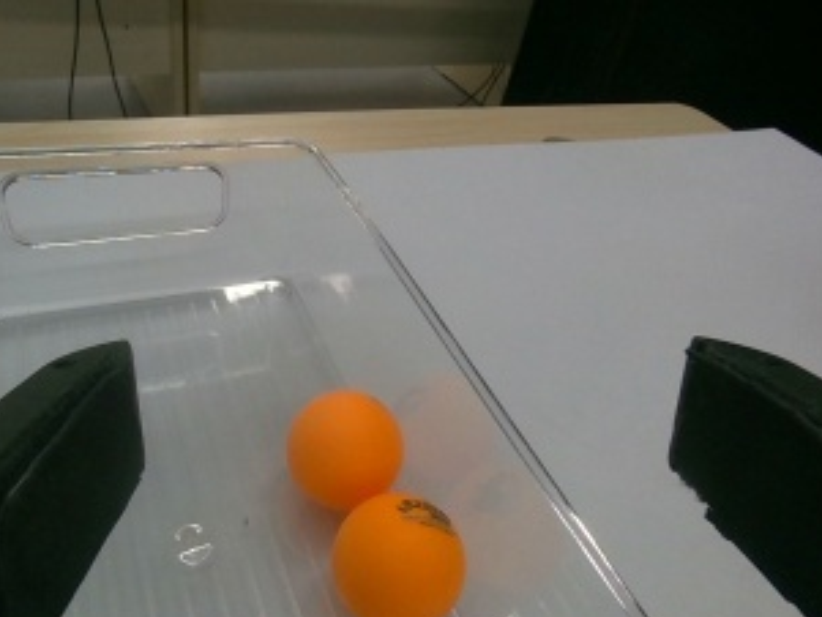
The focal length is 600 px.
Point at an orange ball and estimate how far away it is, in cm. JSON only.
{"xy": [397, 555], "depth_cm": 16.1}
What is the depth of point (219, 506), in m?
0.210
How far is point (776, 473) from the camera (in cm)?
7.2
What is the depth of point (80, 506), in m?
0.073
